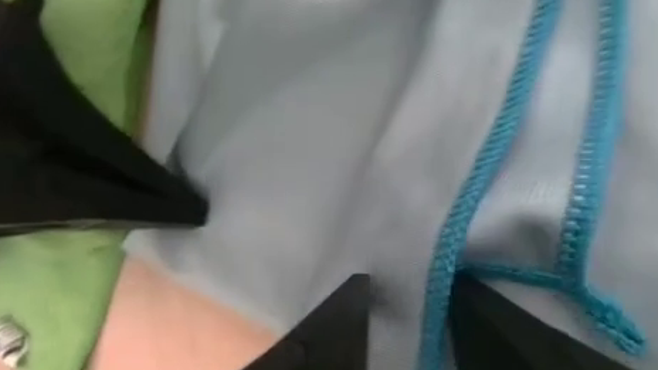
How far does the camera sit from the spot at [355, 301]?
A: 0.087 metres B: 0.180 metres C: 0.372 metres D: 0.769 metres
A
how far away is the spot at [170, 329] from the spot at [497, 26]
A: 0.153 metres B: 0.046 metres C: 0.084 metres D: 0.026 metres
A
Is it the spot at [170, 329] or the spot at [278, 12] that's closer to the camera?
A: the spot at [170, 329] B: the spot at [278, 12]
B
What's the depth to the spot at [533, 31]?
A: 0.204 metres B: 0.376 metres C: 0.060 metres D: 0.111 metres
D
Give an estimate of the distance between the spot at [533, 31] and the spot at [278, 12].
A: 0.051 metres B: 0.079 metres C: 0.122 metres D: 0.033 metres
B
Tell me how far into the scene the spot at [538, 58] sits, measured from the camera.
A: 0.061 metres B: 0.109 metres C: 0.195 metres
B
